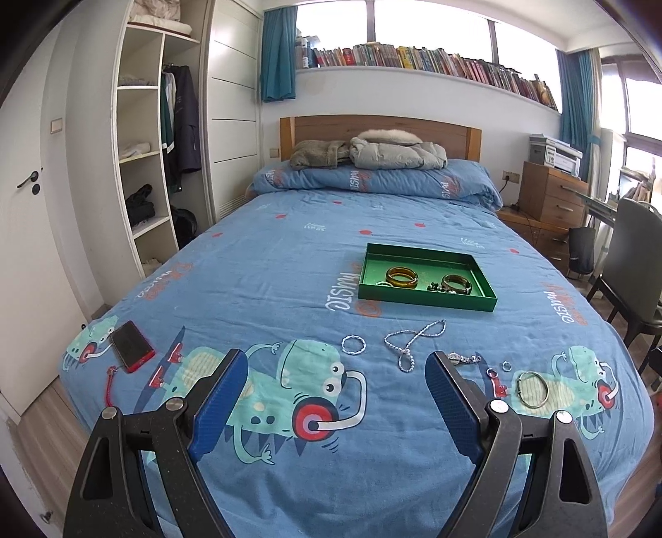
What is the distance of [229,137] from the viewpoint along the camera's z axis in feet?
4.748

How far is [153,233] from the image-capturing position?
121.1 cm

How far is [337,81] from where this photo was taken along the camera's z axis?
152.2 cm

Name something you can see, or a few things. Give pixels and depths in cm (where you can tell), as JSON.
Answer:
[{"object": "wardrobe", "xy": [145, 145], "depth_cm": 90.1}, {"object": "silver chain necklace", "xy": [408, 342]}, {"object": "small silver bracelet", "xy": [354, 344]}, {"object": "red phone", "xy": [131, 346], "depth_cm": 38.9}, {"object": "silver bangle", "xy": [534, 389]}, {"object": "folded duvet", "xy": [372, 178], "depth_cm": 138.5}]

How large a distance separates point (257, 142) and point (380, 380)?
2109mm

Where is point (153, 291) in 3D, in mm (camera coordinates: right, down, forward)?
(-500, 26, 564)

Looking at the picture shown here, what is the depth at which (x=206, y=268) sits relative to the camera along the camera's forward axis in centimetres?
65.4

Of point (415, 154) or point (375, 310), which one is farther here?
point (415, 154)

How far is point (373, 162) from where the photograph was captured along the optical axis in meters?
1.348

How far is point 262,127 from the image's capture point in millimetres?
1791

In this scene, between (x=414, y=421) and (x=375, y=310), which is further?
(x=375, y=310)

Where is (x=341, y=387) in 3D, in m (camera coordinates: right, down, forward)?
(0.007, 0.152, 0.347)

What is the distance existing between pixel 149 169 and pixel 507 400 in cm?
166.8

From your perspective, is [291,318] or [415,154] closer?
[291,318]

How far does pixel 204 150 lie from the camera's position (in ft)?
4.154

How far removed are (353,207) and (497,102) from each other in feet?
5.353

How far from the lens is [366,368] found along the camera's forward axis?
375 mm

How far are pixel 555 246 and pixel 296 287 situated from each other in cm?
202.5
